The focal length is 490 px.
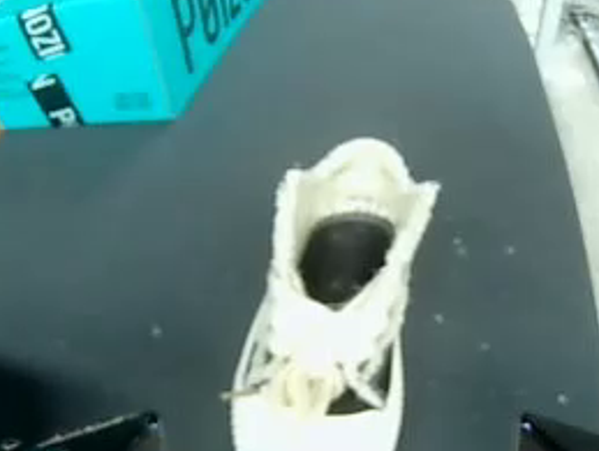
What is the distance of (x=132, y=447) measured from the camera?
9.0 cm

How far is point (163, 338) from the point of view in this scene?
0.337m

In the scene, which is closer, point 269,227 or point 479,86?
point 269,227

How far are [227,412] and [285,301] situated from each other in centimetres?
10.2

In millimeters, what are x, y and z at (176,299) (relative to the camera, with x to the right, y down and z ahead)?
(-93, 55, 358)

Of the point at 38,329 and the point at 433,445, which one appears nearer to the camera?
the point at 433,445

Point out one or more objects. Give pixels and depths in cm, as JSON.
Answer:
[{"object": "low canvas shoe", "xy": [329, 327], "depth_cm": 23.3}, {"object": "teal shoebox", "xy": [130, 31], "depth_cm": 43.3}]

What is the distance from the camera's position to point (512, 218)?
0.373 meters

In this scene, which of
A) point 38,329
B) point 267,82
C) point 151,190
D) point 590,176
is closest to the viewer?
point 38,329

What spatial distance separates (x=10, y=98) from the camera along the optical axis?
1.725ft

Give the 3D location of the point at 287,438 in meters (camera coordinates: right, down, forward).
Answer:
(-0.007, 0.106, 0.229)

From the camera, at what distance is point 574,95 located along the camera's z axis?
5.597ft

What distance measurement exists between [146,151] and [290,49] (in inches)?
9.13

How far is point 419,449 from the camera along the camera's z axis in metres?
0.262

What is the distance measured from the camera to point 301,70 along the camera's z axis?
0.556 metres

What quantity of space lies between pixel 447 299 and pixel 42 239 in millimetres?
364

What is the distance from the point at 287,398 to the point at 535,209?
0.269 meters

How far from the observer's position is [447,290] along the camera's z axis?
335 millimetres
